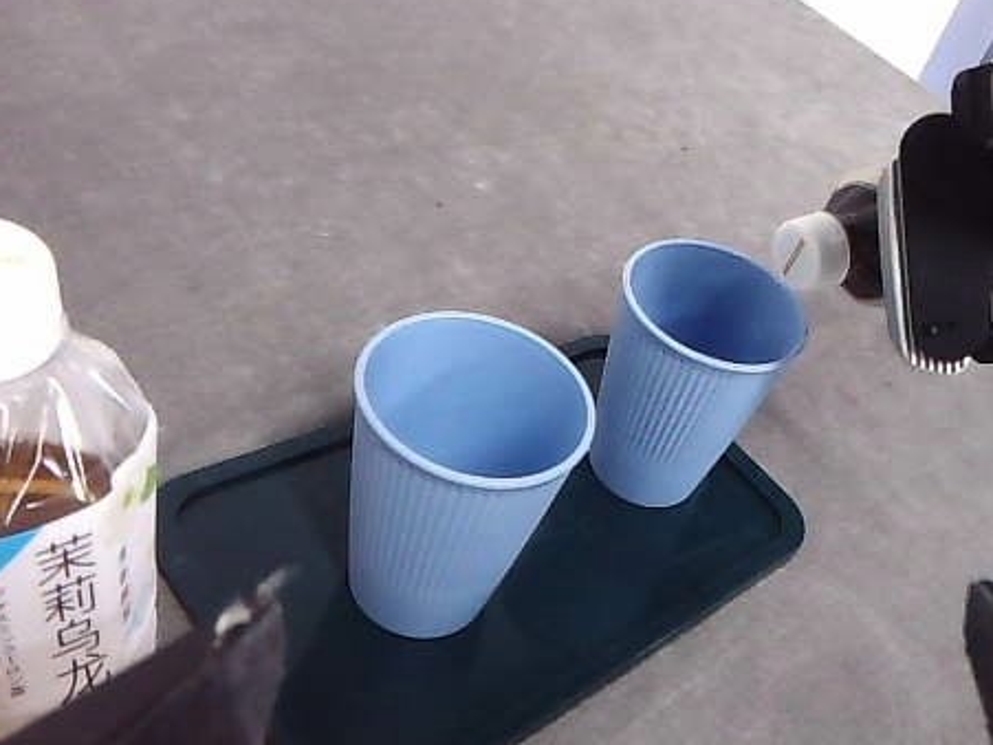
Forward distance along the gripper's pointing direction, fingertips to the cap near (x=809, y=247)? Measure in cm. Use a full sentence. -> The approach-axis offset between the TCP and the cap near (x=809, y=247) is 30.4 centimetres.
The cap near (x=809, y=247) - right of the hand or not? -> Yes
